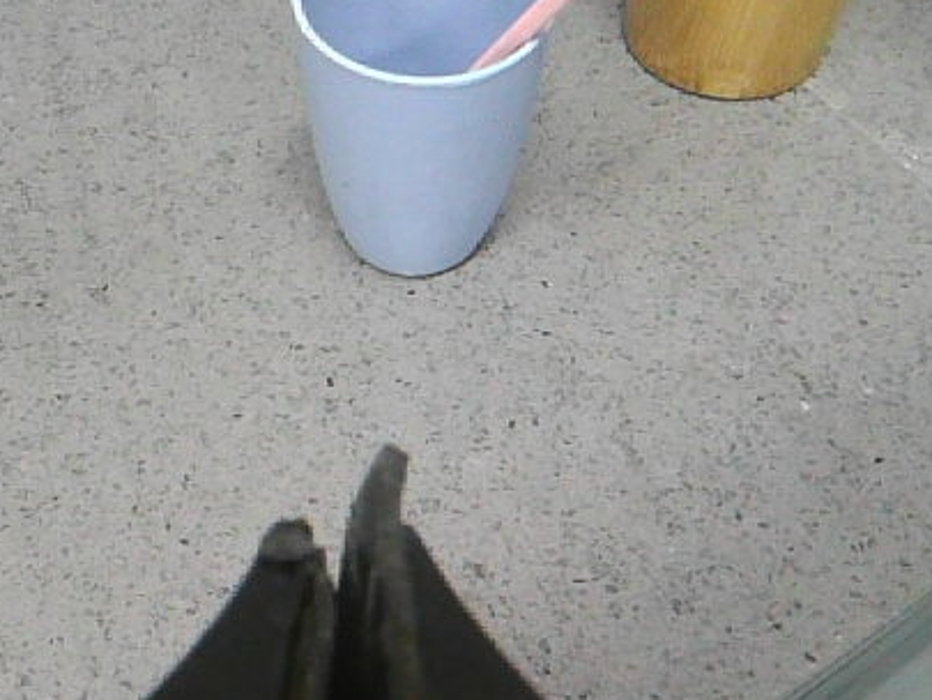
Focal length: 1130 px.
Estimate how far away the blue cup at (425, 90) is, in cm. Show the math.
Physical size ~ 7.1 cm
Edge pixels: (303, 75), (536, 105)
Size in pixels = sqrt((536 - 303)**2 + (105 - 75)**2) = 235 px
Distance from the camera = focal length * physical size / size in pixels = 1130 * 7.1 / 235 = 34.1 cm
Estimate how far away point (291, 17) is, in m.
0.49
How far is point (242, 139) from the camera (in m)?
0.45
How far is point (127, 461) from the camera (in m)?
0.36
